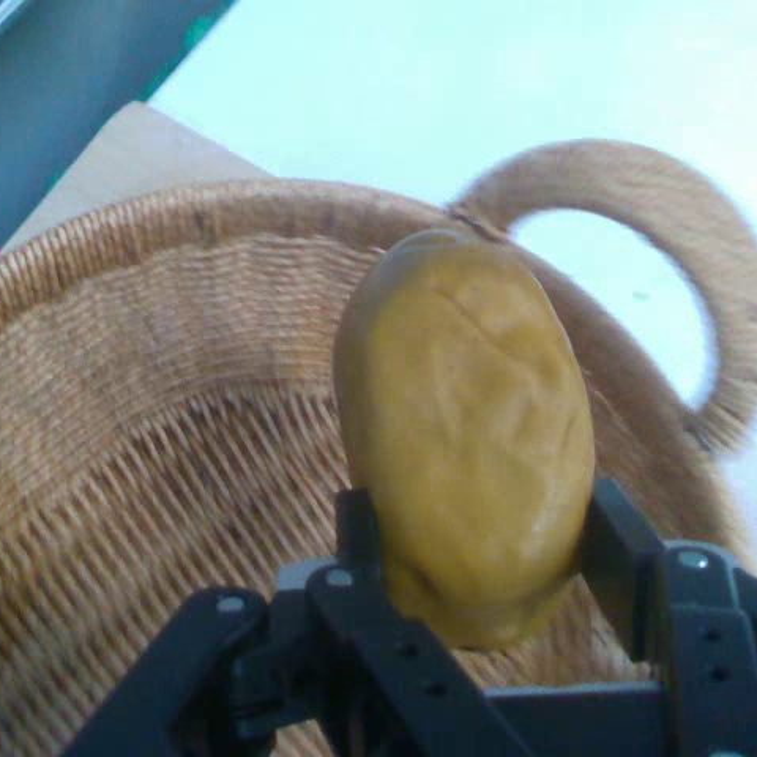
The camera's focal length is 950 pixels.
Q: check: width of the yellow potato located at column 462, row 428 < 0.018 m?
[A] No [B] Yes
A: [A]
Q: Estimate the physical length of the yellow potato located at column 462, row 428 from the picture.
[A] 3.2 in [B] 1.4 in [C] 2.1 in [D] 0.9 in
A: [A]
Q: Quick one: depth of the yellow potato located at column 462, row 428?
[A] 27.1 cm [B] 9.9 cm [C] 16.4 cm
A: [C]
